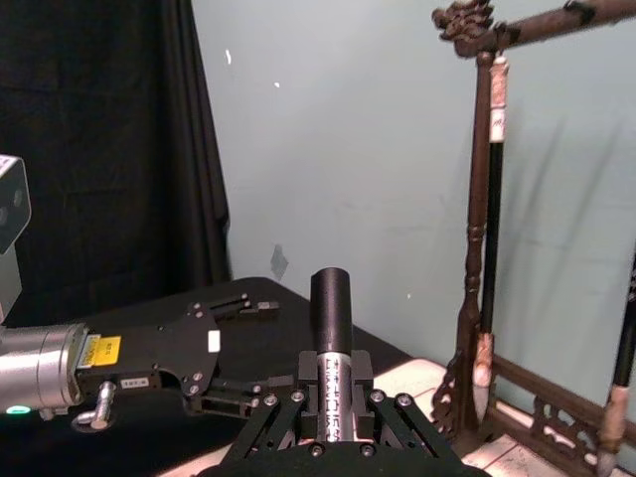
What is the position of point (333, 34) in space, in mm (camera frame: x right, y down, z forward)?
(25, -287, 547)

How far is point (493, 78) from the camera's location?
0.802 ft

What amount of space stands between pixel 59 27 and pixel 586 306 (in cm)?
95.8

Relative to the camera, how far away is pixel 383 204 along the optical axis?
20.84 inches

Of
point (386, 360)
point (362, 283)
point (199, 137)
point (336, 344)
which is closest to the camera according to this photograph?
point (336, 344)

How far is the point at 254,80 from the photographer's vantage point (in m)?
0.747

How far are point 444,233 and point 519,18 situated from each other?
0.220 meters

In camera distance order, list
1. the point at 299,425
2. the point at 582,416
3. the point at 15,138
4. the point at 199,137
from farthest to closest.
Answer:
1. the point at 199,137
2. the point at 15,138
3. the point at 582,416
4. the point at 299,425

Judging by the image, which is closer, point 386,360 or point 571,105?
point 571,105

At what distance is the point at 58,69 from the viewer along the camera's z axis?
75.5 cm

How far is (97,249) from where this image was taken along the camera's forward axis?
0.847m

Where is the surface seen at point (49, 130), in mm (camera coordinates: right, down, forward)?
(-521, -212, 759)

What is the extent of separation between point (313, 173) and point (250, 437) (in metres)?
0.548

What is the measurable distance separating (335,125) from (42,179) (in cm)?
59.7

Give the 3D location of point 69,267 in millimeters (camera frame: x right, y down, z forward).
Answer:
(-516, 61, 813)

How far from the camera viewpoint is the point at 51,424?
410 mm

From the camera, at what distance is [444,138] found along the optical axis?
1.423ft

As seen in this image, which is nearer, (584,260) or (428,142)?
(584,260)

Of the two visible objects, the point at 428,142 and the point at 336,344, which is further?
the point at 428,142

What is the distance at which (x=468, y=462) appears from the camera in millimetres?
340

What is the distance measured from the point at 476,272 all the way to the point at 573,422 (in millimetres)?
117

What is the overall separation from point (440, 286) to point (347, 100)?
0.933 feet

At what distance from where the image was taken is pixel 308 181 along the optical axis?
0.661m
